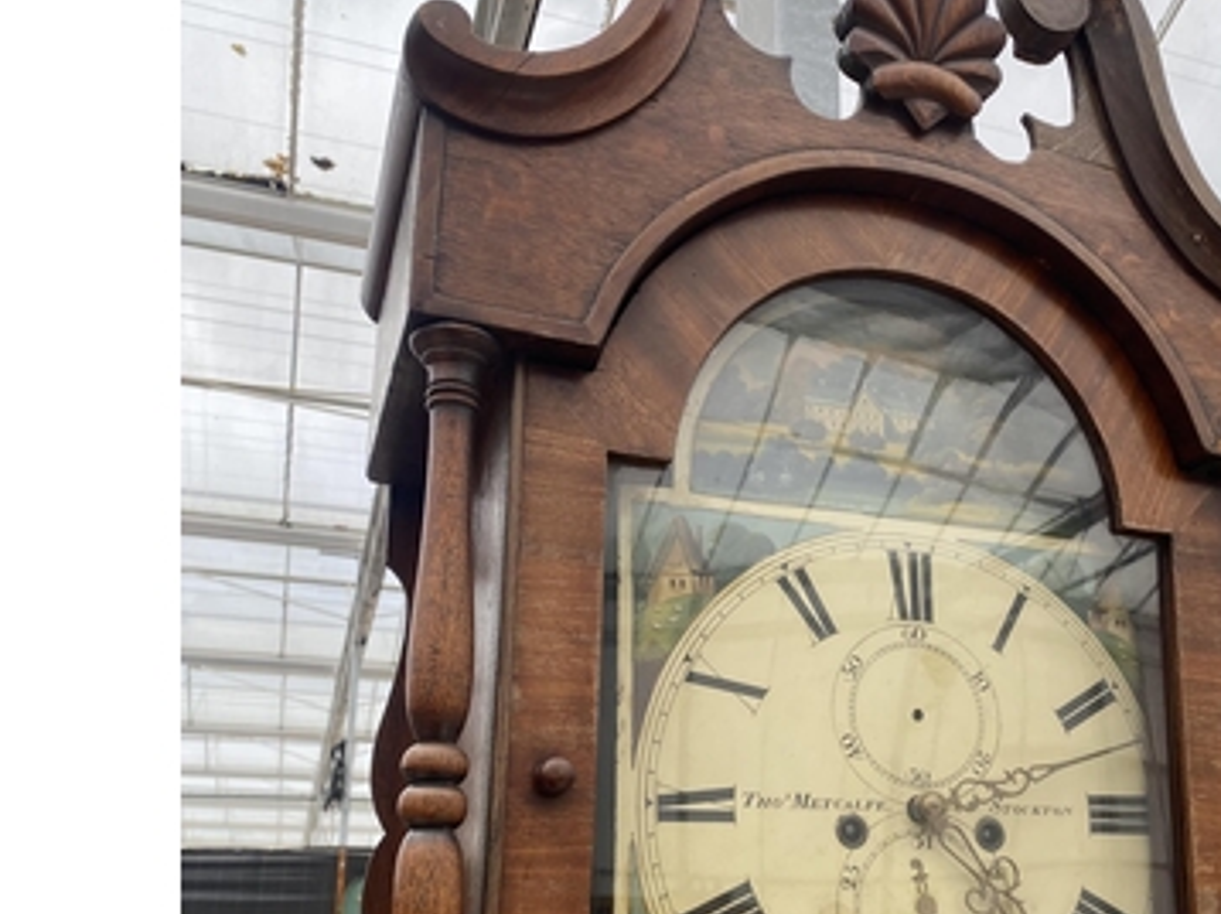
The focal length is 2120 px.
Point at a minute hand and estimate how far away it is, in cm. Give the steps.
Pixel: (1024, 779)
Edges: (949, 799), (1137, 741)
Apparent size = sqrt((1137 - 949)^2 + (799 - 741)^2) = 197 px
Actual size: about 11.0 cm
Distance = focal length * actual size / apparent size = 2120 * 11.0 / 197 = 118.4 cm
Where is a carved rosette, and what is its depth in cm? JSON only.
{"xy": [922, 39], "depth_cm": 120.9}
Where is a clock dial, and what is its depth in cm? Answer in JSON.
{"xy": [898, 827], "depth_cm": 115.0}
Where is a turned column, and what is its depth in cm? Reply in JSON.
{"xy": [431, 830], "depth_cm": 102.5}
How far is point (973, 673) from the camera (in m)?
1.189
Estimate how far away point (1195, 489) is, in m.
1.247
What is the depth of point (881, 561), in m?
1.187
